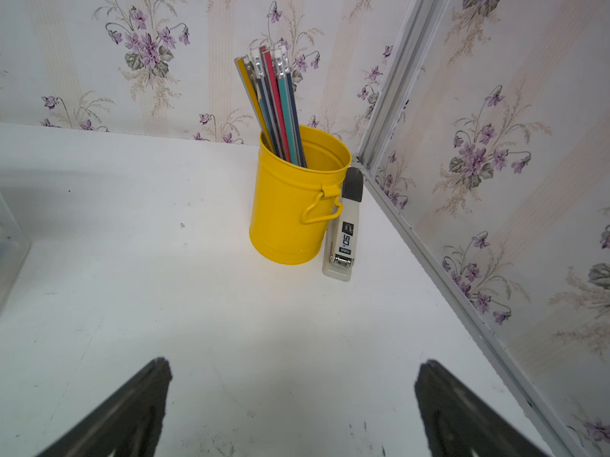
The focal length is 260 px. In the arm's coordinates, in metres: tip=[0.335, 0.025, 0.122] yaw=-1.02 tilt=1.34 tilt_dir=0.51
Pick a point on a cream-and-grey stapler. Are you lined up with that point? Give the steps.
Cream-and-grey stapler: at (342, 237)
Spot straight below the gripper: (255, 454)
Offset right in the image ≈ 0.077 m
Offset up in the image ≈ 0.178 m
Image right, in the arm's axes = (cos(yaw), sin(yaw)) = (cos(-1.02), sin(-1.02)) = (0.523, -0.852)
Image up, in the arm's axes = (-sin(yaw), cos(yaw)) = (0.852, 0.523)
Move = offset right * image right + offset up * image up = 0.077 * (0.523, -0.852) + 0.178 * (0.852, 0.523) = (0.192, 0.027) m
Goal = tip + move = (0.335, 0.025) + (0.192, 0.027) = (0.527, 0.052) m
Distance to move = sqrt(0.192^2 + 0.027^2) = 0.194 m
Lined up (within 0.02 m)? 0.194 >= 0.02, so no
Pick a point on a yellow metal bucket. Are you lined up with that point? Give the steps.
Yellow metal bucket: at (292, 206)
Spot straight below the gripper: (255, 454)
Offset right in the image ≈ 0.011 m
Offset up in the image ≈ 0.162 m
Image right, in the arm's axes = (cos(yaw), sin(yaw)) = (cos(-1.02), sin(-1.02)) = (0.523, -0.852)
Image up, in the arm's axes = (-sin(yaw), cos(yaw)) = (0.852, 0.523)
Move = offset right * image right + offset up * image up = 0.011 * (0.523, -0.852) + 0.162 * (0.852, 0.523) = (0.144, 0.075) m
Goal = tip + move = (0.335, 0.025) + (0.144, 0.075) = (0.479, 0.100) m
Distance to move = sqrt(0.144^2 + 0.075^2) = 0.162 m
Lined up (within 0.02 m)? 0.162 >= 0.02, so no
